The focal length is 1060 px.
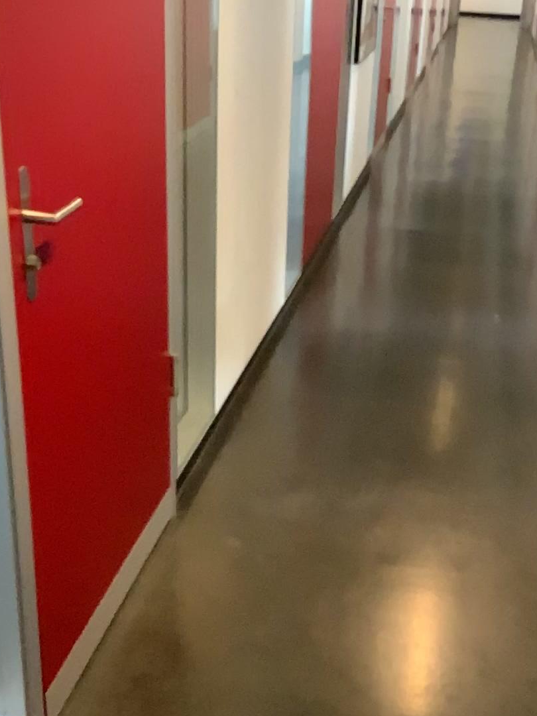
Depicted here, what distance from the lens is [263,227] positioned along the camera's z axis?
405cm

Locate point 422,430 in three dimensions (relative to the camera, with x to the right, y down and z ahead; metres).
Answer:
(0.54, 0.25, 3.69)

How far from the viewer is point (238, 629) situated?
8.35 feet

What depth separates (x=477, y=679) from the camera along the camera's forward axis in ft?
7.82

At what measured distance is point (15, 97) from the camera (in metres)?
1.83

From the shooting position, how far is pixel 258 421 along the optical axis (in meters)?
3.72

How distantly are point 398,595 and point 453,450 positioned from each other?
3.09ft

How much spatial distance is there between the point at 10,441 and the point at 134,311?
60cm

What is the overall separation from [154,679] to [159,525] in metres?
0.60

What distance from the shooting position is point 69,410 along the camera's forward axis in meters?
2.20

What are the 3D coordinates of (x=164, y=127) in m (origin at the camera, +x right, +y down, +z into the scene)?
(-0.25, -0.55, 2.61)

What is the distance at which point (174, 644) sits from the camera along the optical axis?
8.15 ft

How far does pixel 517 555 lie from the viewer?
9.57ft

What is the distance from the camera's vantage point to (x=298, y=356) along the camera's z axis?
14.2ft

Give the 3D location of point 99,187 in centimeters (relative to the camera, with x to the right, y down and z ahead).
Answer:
(-34, -34, 217)
